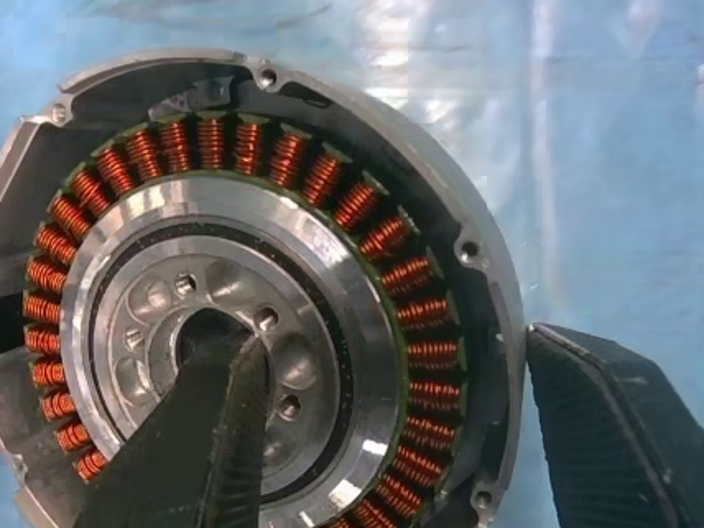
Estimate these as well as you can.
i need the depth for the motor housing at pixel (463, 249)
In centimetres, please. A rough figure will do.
The distance between the camera and the motor housing at pixel (463, 249) comes out to 9 cm.
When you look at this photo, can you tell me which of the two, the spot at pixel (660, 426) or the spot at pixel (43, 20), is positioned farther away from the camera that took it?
Ranking the spot at pixel (660, 426) and the spot at pixel (43, 20) by depth, the farther comes out as the spot at pixel (43, 20).
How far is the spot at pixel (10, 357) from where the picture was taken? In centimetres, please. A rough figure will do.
In this image, the depth of the spot at pixel (10, 357) is roughly 11 cm.
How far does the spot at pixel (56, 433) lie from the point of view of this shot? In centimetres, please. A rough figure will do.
The camera sees the spot at pixel (56, 433) at a depth of 12 cm.
